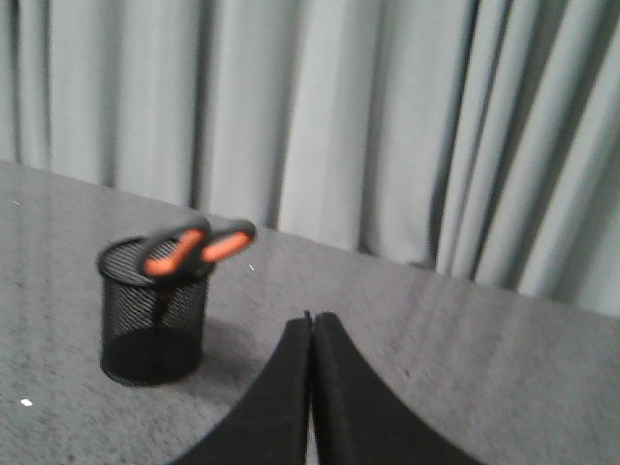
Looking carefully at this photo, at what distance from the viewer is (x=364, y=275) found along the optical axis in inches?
24.44

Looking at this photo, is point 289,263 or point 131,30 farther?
point 131,30

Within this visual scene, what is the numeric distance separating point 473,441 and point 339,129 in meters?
0.41

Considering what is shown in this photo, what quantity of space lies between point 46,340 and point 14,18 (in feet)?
2.02

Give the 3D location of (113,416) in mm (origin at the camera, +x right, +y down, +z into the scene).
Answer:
(-144, 139, 345)

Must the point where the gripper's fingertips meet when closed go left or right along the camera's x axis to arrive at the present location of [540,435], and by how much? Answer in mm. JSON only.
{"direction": "right", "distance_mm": 184}

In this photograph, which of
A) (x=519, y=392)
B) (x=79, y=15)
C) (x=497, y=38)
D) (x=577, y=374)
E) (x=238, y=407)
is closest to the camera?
(x=238, y=407)

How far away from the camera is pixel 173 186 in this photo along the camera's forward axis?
0.76m

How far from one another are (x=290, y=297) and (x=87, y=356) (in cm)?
21.8

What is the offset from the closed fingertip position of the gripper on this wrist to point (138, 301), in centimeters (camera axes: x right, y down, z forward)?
(-12.7, 2.5, 22.5)

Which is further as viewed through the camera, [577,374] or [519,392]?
[577,374]

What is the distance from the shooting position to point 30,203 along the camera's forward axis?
67.5cm

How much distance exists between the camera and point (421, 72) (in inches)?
25.18

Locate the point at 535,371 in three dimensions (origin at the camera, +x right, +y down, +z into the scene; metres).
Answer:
(0.220, 0.148, 0.476)

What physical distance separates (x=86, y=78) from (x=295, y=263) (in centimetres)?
44.8

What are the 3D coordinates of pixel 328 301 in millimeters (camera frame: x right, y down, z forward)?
(17, 92, 549)

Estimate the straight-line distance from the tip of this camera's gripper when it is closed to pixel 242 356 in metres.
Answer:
0.33

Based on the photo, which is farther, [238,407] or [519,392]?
[519,392]

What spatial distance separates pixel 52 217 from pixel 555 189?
665 millimetres

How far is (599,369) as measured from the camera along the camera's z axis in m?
0.50

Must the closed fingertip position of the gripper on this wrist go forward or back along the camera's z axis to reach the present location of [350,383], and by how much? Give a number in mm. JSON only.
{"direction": "back", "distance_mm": 36}

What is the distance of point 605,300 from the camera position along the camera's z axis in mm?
636

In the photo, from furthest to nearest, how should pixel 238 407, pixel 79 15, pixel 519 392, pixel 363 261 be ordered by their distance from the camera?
pixel 79 15 > pixel 363 261 > pixel 519 392 > pixel 238 407

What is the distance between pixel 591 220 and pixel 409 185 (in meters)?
0.24

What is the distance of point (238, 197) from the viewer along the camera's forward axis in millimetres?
732

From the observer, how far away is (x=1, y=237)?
573 millimetres

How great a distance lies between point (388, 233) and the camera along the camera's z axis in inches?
28.55
